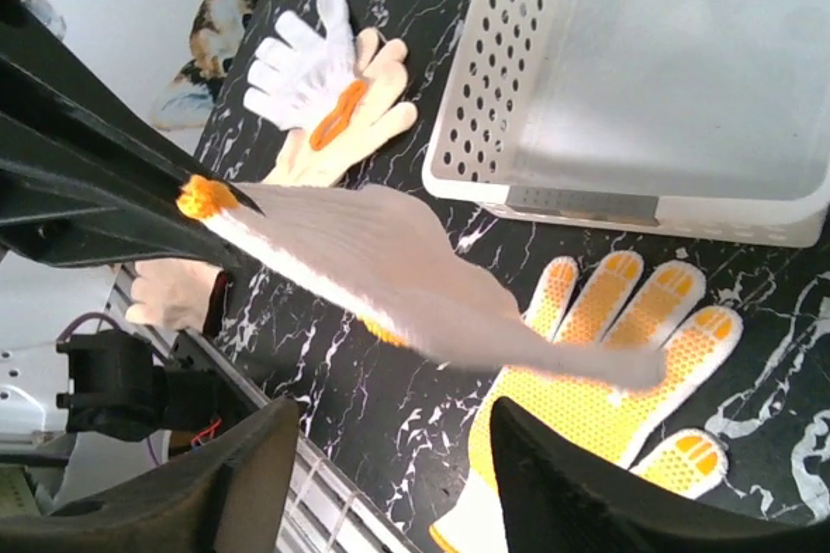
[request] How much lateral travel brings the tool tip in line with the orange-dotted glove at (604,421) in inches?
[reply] It comes to 4.8 in right.
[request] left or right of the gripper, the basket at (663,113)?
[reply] Looks like right.
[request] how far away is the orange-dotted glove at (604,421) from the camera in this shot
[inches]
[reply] Estimated at 12.8 in.
